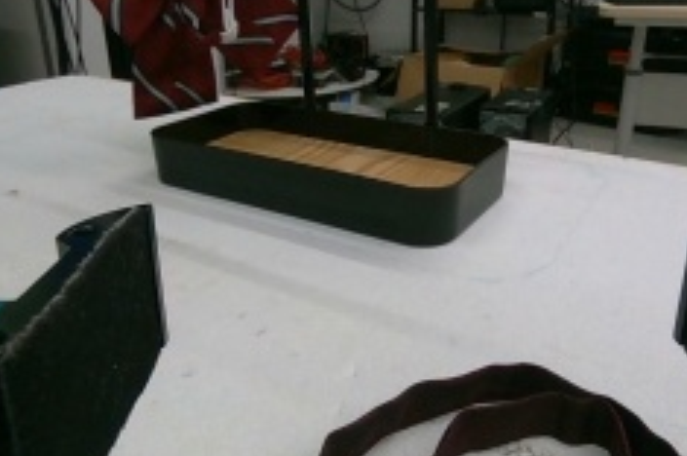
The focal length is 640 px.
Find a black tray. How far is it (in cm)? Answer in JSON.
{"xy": [416, 214], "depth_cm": 29.5}
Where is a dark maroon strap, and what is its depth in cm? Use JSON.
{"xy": [527, 404], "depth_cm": 18.1}
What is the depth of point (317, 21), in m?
3.488
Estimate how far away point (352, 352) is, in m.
0.226
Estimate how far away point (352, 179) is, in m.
0.306
